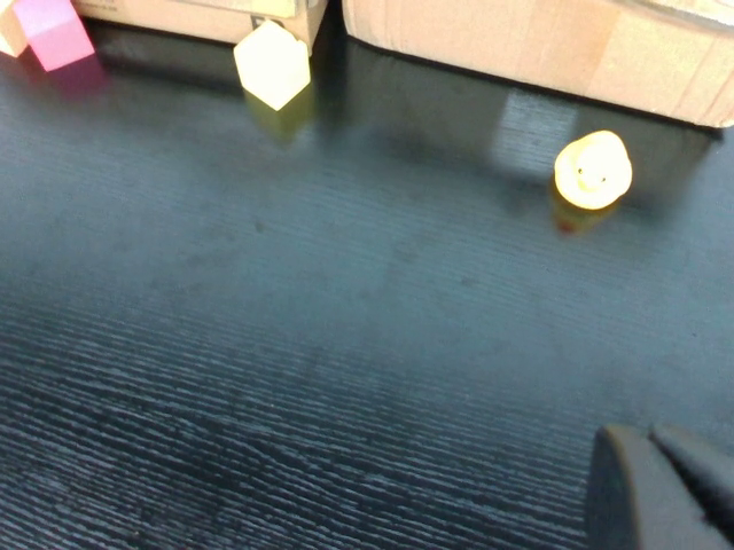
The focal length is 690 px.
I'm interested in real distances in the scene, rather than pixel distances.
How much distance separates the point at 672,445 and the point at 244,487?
315 mm

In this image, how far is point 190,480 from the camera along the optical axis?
1.273ft

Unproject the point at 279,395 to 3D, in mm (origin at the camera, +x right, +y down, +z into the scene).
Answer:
(-50, 62, 406)

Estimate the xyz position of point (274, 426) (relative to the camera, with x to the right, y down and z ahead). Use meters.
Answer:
(-0.052, 0.078, 0.399)

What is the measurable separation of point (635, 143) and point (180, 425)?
0.35 m

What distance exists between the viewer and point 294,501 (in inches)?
15.10

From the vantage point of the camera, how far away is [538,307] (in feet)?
1.41

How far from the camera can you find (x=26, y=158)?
1.544 ft

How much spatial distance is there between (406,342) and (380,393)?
0.117 feet

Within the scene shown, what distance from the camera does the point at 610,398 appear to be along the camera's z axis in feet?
1.34

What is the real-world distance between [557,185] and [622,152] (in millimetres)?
43

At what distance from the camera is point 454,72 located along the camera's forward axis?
0.50 m

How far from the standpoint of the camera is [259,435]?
1.304ft

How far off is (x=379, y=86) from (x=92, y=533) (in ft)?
1.11

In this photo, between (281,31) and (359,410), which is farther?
(281,31)

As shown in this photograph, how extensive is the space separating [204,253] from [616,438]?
36.5 centimetres

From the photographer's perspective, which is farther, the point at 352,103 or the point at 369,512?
the point at 352,103

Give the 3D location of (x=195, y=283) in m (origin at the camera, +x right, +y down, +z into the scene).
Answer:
(-0.105, -0.004, 0.434)

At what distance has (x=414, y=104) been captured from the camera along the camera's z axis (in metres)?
0.49

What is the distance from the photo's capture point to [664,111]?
47.7 cm

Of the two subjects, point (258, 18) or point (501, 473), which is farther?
point (258, 18)
